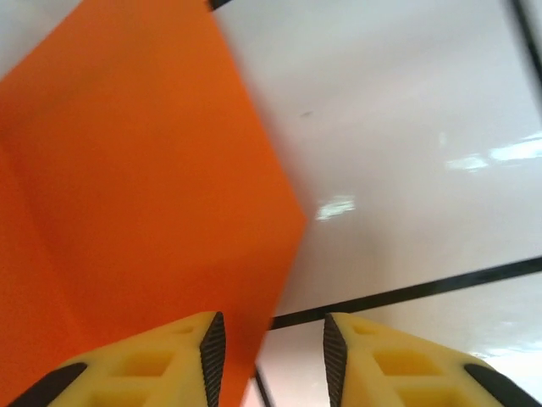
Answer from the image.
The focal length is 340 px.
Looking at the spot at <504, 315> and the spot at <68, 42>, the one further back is the spot at <68, 42>.
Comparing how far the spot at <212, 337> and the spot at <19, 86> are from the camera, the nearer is the spot at <212, 337>.
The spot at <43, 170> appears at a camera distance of 5.1 in.
